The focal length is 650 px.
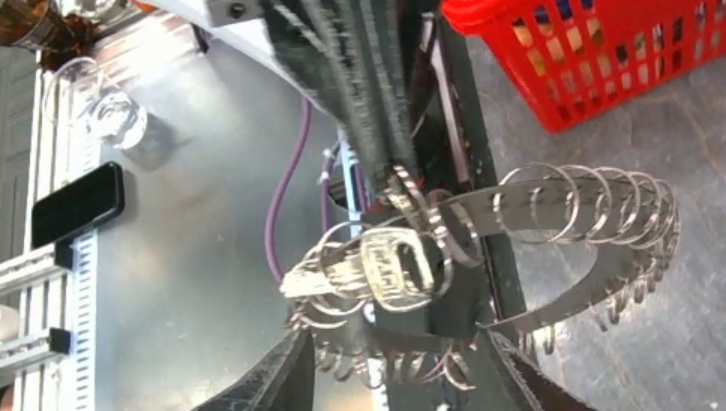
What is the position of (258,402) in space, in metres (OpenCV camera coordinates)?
(-0.016, 0.031, 0.098)

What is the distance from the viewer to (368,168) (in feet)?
0.559

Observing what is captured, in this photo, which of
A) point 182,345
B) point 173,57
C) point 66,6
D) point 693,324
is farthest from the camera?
point 66,6

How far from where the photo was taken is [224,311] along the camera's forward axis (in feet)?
2.285

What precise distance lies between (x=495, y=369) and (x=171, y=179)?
0.734 m

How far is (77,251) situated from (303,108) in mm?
339

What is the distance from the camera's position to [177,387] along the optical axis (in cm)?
68.6

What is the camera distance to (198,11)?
20.10 inches

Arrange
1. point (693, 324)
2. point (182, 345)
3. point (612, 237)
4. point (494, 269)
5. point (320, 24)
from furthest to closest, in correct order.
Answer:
point (182, 345)
point (494, 269)
point (693, 324)
point (612, 237)
point (320, 24)

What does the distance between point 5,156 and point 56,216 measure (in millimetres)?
1723

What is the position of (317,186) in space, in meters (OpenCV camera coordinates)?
(-0.047, -0.018, 0.701)

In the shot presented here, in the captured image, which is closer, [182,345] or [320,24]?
[320,24]

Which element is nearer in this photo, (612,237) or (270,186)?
(612,237)

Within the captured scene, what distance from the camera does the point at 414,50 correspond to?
0.212m

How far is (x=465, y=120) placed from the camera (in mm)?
666

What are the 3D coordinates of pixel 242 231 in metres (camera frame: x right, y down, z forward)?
(-0.132, 0.031, 0.725)

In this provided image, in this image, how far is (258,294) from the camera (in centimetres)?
68.5

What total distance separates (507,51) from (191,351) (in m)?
0.456

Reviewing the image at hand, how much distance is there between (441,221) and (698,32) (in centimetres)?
44.8

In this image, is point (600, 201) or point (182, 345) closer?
point (600, 201)

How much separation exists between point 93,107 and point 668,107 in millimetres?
671

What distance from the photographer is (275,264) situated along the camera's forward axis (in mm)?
689

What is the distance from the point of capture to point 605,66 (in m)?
0.520
